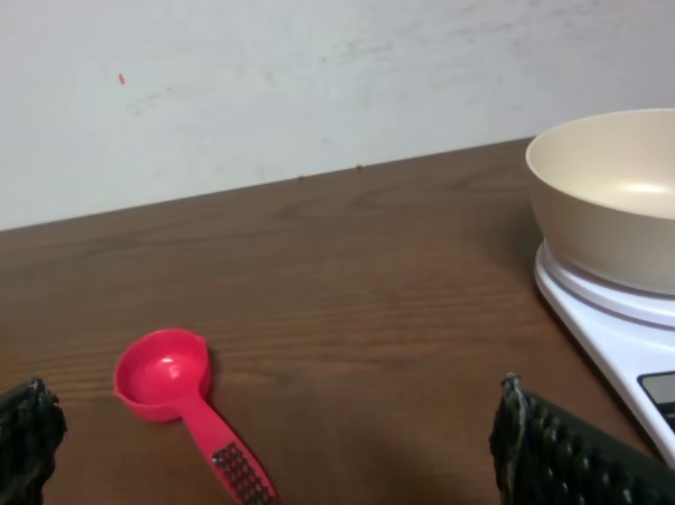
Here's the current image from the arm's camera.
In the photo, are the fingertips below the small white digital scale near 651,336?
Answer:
yes
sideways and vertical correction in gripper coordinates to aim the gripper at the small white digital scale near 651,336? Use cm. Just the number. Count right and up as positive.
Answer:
(+21.3, -8.6)
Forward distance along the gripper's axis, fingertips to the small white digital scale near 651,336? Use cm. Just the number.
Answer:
14.1
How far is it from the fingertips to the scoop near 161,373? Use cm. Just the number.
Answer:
25.6
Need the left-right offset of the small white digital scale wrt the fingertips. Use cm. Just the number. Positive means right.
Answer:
+21.3
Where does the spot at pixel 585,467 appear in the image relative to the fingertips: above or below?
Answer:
below
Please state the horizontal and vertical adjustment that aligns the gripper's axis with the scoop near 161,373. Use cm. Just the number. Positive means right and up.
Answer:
(-8.5, -15.2)
